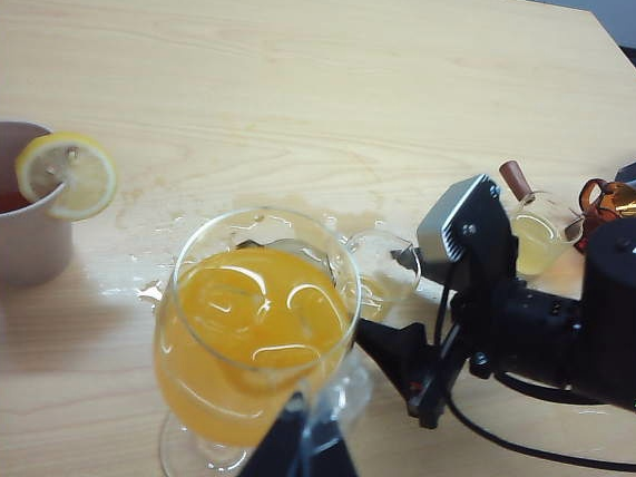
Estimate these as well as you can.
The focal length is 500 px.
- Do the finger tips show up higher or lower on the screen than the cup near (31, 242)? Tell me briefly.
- The finger tips are lower in the 2D image.
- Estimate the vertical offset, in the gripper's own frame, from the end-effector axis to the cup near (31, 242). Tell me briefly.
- It's 86 millimeters down.
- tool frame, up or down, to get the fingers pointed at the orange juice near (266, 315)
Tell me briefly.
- You'd move down.
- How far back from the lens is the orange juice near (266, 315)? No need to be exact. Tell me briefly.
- It's about 201 millimeters away.
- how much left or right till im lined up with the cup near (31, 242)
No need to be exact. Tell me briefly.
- Best guess: 188 millimeters to the left.
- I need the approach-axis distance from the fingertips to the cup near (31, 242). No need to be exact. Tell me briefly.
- Still 192 millimeters.
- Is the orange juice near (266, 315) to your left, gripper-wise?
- yes
